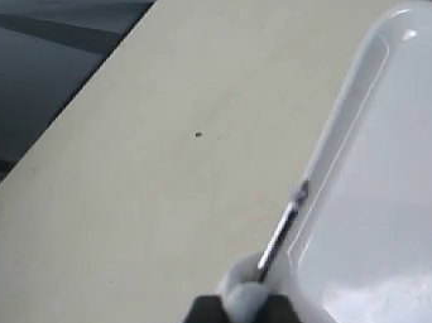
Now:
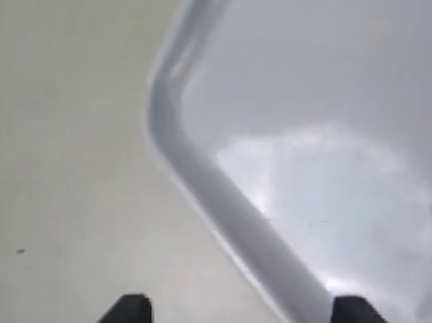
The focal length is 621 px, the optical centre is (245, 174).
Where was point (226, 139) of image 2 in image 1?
[336, 291]
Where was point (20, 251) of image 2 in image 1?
out of view
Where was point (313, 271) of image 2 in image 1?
out of view
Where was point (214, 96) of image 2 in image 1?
[323, 259]
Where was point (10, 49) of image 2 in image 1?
[160, 234]
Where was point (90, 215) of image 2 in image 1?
out of view
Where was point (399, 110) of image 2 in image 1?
out of view
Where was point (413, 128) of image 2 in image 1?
out of view
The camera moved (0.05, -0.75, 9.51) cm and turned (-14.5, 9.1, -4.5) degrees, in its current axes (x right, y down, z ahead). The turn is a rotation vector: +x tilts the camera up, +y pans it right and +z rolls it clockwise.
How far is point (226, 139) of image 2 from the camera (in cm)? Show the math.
In image 1: (336, 291)
Lens distortion: small
With the camera's turn undone = (336, 291) rotated by (14.5, -9.1, 4.5) degrees = (233, 135)
Disparity in x = 233 - 226 = 7 px, too small to triangulate
Depth ~ 26.8 cm
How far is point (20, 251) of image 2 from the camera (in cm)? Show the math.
In image 1: out of view, so can't triangulate
Depth ~ 39.2 cm
